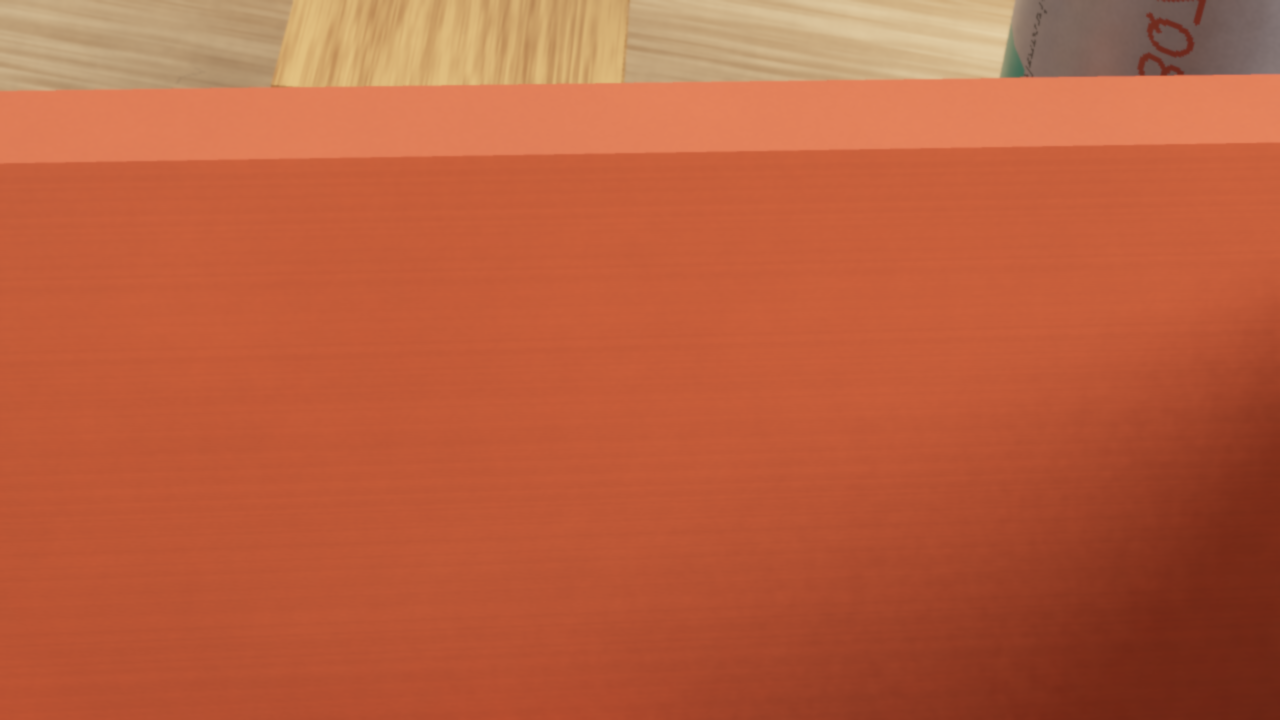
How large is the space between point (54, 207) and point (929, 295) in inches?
4.10

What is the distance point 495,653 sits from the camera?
0.320m

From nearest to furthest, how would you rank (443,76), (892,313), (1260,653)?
(892,313), (1260,653), (443,76)

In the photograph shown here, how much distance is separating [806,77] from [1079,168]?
0.210m

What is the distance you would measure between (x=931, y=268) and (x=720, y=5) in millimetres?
225

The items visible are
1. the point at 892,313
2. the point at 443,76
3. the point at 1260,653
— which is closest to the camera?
the point at 892,313

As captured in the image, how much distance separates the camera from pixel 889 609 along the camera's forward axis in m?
0.322

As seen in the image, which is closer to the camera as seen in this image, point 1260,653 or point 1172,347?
point 1172,347

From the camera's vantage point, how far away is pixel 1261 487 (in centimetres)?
31.2

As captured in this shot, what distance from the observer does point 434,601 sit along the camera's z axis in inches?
12.27

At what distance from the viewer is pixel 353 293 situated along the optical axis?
0.892ft

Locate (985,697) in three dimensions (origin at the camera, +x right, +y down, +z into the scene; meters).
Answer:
(0.051, 0.050, 0.339)

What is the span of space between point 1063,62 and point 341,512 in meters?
0.135

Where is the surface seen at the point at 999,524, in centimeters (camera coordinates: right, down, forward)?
(4.9, 2.2, 31.2)

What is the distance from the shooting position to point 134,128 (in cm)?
25.9

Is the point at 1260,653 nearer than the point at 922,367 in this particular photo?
No

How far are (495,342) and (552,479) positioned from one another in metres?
0.026

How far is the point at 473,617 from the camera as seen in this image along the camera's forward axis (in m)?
0.315

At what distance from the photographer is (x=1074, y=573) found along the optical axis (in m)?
0.321

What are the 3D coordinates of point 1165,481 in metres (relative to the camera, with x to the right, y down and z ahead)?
(0.071, 0.016, 0.309)

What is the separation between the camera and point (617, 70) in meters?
0.380

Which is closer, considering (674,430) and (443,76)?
(674,430)

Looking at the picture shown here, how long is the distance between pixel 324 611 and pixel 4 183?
82mm
